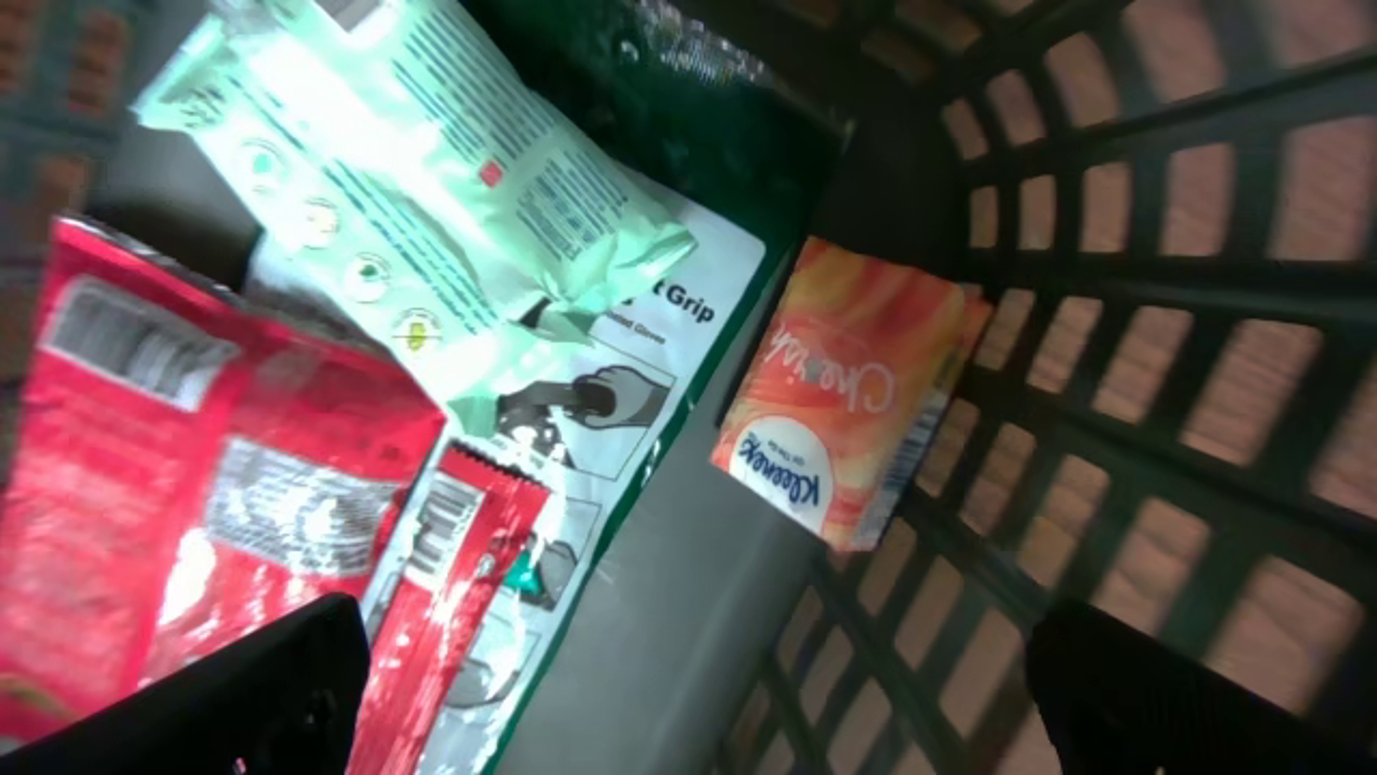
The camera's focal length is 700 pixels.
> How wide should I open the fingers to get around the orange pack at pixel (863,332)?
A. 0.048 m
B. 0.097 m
A. 0.048 m
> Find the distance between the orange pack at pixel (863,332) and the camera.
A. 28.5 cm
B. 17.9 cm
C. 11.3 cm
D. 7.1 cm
B. 17.9 cm
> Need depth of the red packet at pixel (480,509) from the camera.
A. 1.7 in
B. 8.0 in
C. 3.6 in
B. 8.0 in
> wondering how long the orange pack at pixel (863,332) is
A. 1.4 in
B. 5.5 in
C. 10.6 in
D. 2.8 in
D. 2.8 in
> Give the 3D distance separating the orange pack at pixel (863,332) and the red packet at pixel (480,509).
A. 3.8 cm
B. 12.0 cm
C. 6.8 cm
B. 12.0 cm
